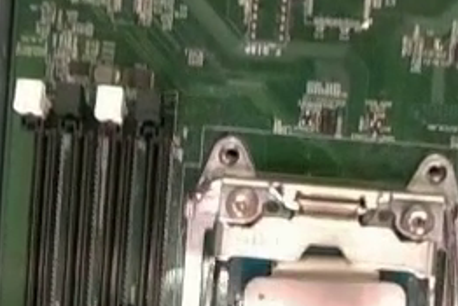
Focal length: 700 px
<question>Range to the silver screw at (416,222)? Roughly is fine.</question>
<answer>182 mm.</answer>
